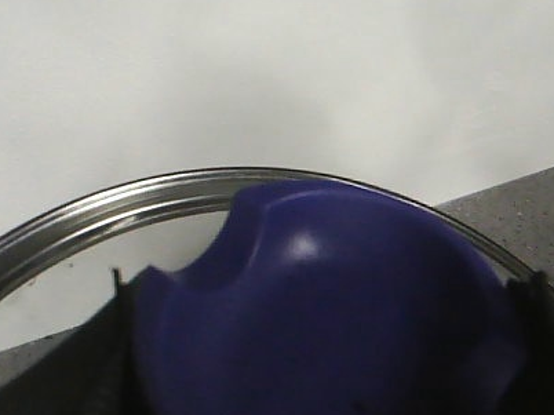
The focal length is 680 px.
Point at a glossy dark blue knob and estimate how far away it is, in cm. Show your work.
Position in the image: (336, 346)
Endpoints: (135, 334), (520, 334)
Apparent size = 520 - 135 = 385 px
Actual size ≈ 5.5 cm
Depth = focal length * actual size / apparent size = 680 * 5.5 / 385 = 9.7 cm
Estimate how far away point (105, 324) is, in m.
0.091
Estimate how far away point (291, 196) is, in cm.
11.9
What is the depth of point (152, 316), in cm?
9.6
